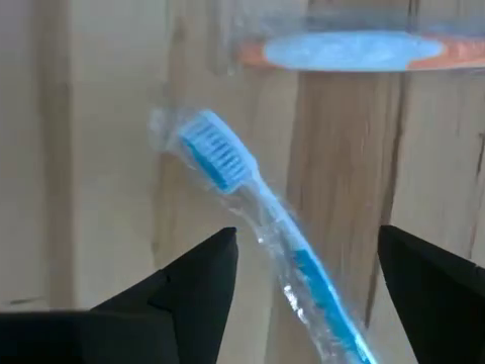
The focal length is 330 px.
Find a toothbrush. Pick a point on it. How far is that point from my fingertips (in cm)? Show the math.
Where the fingertips would meet: pixel (314, 237), depth: about 10.9 cm
Toothbrush: pixel (369, 51), depth: about 11.5 cm
Ahead = object depth - fingertip depth = 11.5 - 10.9 = 0.6 cm
Right of the fingertips: about 2.0 cm
Down from the fingertips: about -6.4 cm
Distance = sqrt(ahead^2 + right^2 + down^2) = sqrt(0.6^2 + 2.0^2 + (-6.4)^2) = 6.7 cm
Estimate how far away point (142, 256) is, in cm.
13.7
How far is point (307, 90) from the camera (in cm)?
12.2
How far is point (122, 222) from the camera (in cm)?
13.4
